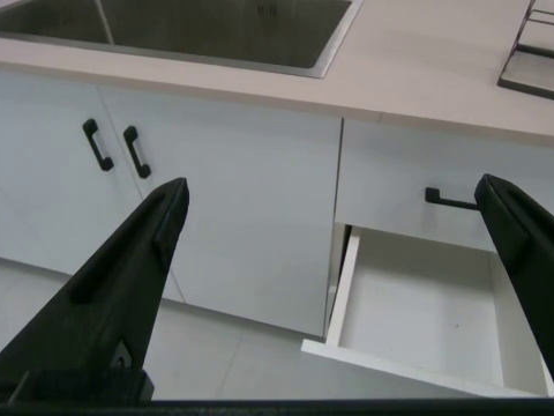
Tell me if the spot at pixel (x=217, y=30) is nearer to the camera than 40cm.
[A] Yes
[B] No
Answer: [B] No
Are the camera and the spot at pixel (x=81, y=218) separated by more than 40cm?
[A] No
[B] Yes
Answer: [B] Yes
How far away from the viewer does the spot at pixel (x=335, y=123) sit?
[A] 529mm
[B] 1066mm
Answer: [A] 529mm
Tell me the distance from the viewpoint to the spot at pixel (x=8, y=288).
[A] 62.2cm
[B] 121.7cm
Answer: [B] 121.7cm
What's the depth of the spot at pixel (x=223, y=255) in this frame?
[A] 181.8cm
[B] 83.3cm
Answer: [B] 83.3cm
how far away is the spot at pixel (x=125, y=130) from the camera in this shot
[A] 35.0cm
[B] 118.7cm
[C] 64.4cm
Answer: [C] 64.4cm
